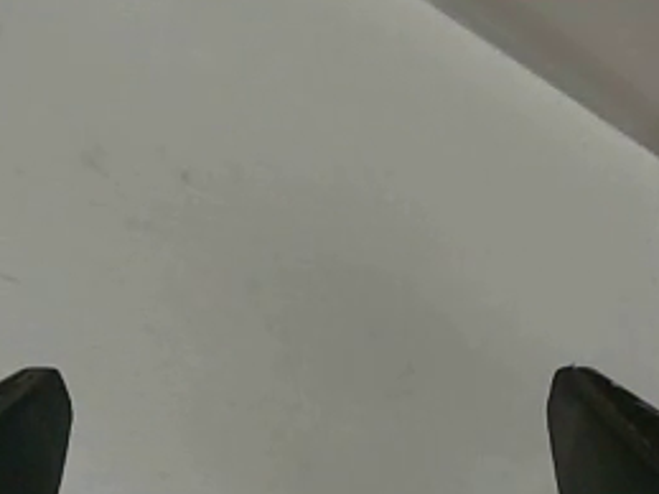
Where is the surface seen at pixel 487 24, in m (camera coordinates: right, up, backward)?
(0.100, 0.140, -0.632)

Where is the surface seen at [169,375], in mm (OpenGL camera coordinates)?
(-60, -48, -369)

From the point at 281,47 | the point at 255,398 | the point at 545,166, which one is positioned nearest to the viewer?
the point at 255,398

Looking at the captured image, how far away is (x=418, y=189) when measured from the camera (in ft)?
1.707

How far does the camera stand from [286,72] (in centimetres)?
48.8

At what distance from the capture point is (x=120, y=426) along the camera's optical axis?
0.347 metres

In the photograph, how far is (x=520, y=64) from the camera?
65.0 centimetres

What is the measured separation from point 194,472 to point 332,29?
10.40 inches

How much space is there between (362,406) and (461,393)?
0.068m

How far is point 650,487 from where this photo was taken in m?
0.101

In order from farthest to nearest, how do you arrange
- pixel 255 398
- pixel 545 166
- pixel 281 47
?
pixel 545 166 > pixel 281 47 > pixel 255 398

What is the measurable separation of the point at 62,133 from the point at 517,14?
13.86 inches

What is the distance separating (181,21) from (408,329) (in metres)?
0.176

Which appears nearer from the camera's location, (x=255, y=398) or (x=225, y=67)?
(x=255, y=398)

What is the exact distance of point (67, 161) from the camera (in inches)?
14.92

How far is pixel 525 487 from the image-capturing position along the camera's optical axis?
1.573 ft

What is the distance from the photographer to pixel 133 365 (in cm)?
36.2

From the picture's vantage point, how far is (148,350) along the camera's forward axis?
36.9 centimetres

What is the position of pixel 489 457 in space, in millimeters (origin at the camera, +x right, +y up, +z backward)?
(77, -100, -471)

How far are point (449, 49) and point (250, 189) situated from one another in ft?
0.704

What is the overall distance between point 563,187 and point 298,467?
307 mm
